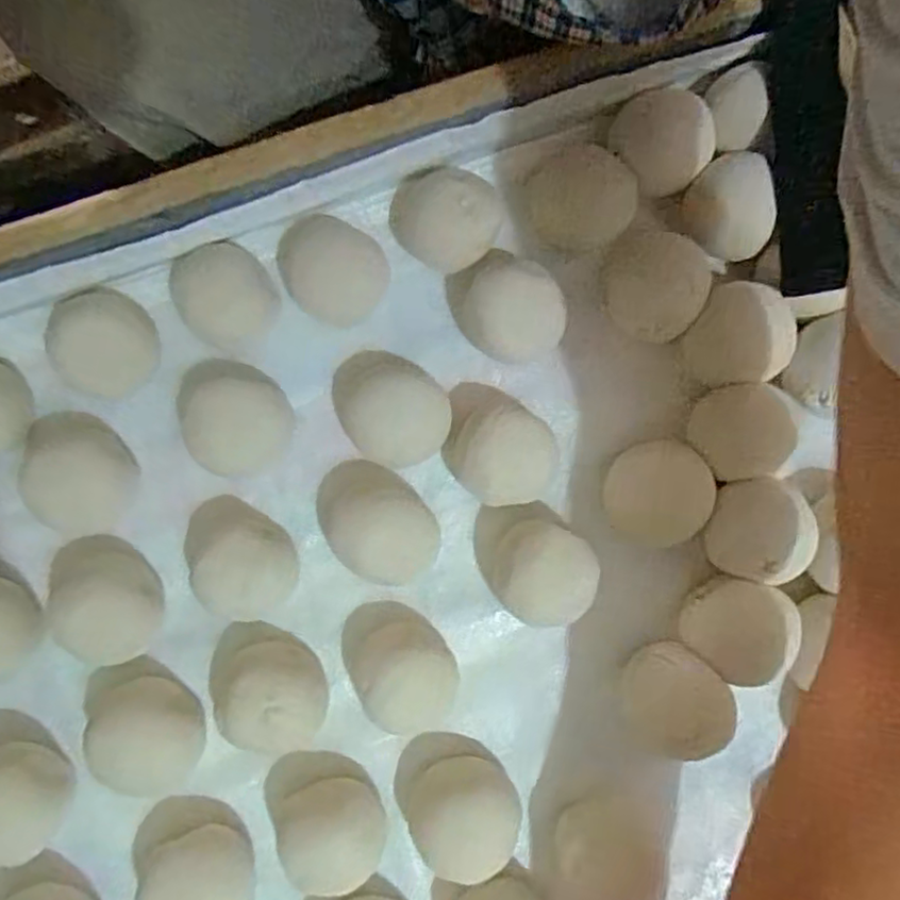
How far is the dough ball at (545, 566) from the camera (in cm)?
36.7
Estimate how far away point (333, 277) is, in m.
0.382
